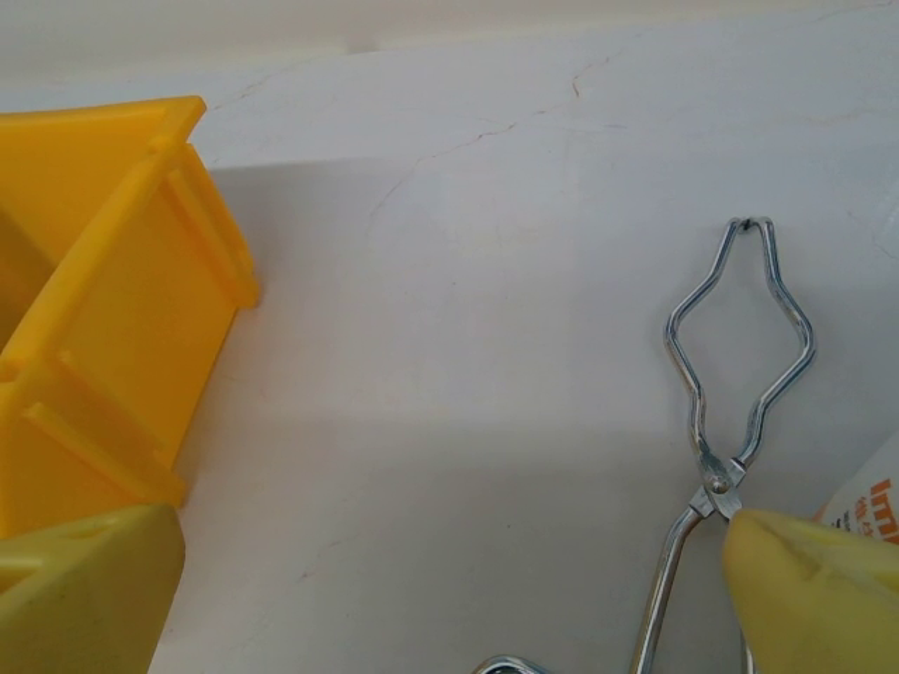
Compared with the jaws, is the yellow bin seen at (114,281) on the left or the right? -> Left
I need the approach-axis distance from the fingertips to the yellow bin seen at (114,281). -> 8 centimetres
